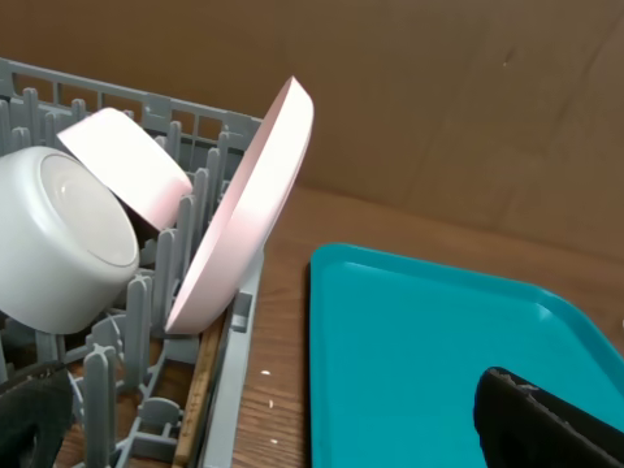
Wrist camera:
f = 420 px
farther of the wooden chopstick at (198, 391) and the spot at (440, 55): spot at (440, 55)
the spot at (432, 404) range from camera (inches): 12.7
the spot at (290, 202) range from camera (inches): 22.1
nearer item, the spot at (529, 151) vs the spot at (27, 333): spot at (27, 333)
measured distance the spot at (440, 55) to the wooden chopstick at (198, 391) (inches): 18.9
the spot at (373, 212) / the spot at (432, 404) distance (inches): 12.7
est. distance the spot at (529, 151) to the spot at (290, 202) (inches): 13.0
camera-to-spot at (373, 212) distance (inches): 23.8
